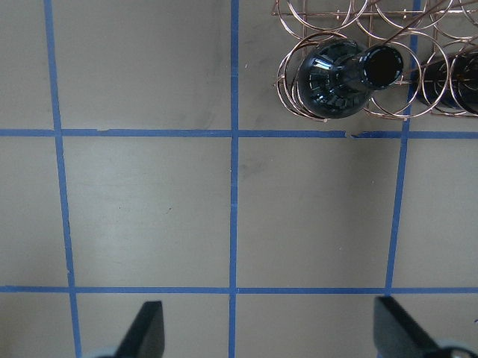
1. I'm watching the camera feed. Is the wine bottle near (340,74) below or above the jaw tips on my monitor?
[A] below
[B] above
[B]
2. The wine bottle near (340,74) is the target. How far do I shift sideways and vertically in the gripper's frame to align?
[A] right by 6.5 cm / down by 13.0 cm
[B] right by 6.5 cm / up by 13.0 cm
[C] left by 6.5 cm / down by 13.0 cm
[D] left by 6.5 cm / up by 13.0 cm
[B]
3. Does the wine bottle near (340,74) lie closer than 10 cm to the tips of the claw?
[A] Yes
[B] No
[B]
